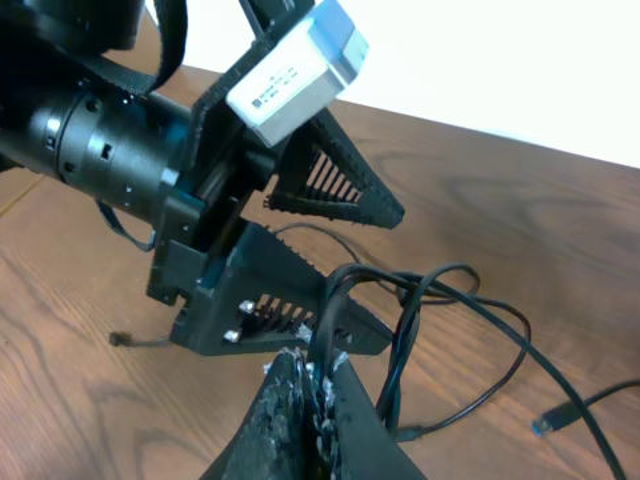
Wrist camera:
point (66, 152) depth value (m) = 0.173
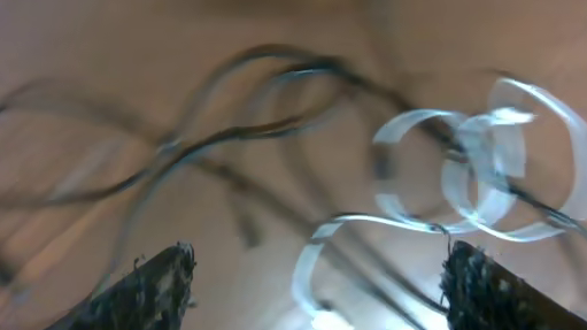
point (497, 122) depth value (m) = 0.291
